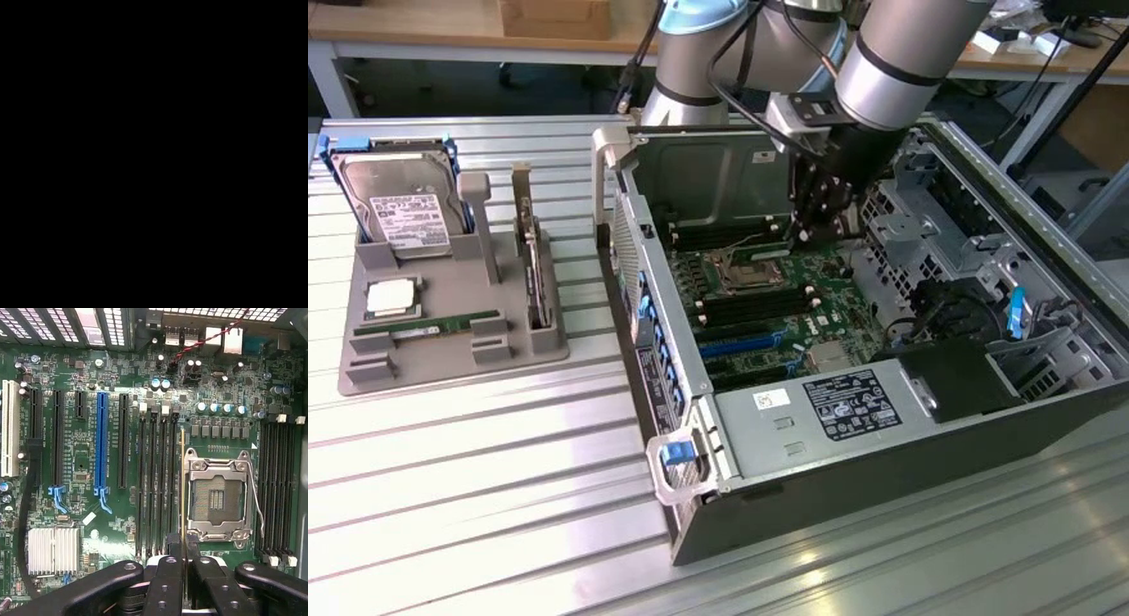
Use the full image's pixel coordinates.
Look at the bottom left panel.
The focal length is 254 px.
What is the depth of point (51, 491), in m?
0.23
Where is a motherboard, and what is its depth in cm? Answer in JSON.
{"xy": [83, 455], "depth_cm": 24.4}
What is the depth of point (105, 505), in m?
0.23
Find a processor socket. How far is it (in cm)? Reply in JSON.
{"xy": [216, 497], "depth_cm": 25.7}
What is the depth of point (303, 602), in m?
0.08
